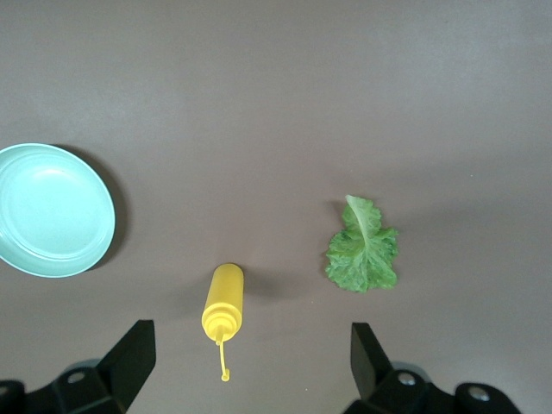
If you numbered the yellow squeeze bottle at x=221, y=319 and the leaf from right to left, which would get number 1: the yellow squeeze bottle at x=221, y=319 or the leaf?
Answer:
the leaf
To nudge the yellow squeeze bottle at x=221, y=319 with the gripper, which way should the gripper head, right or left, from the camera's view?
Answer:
left
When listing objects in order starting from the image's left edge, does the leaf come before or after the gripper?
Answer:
after
